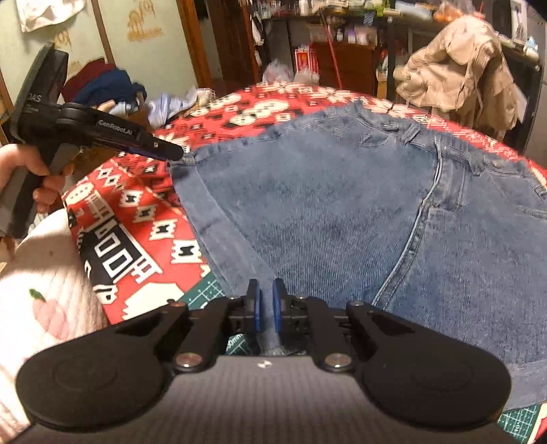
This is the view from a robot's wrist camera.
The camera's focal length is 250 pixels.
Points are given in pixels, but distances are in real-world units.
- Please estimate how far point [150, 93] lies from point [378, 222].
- Around 1764 millimetres.
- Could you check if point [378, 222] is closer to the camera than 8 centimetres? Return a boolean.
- False
